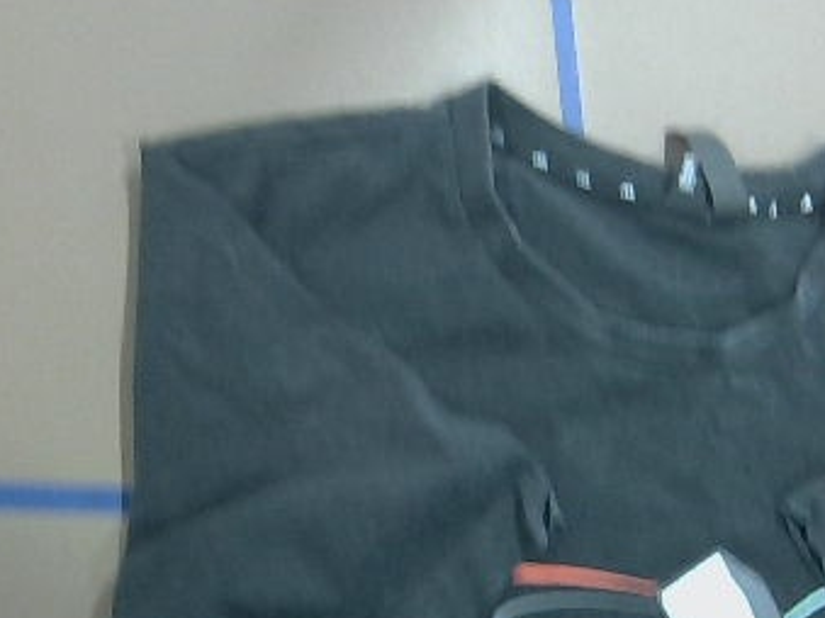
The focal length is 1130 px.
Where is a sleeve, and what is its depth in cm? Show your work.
Location: (329, 521)
Opposite edges: (133, 504), (544, 548)
Span in pixels = sqrt((544 - 133)**2 + (548 - 504)**2) = 413 px
True span ~ 15.5 cm
Distance from the camera = focal length * true span / span in pixels = 1130 * 15.5 / 413 = 42.4 cm
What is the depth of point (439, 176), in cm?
47.0
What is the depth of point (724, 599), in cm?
45.2
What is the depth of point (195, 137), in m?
0.445
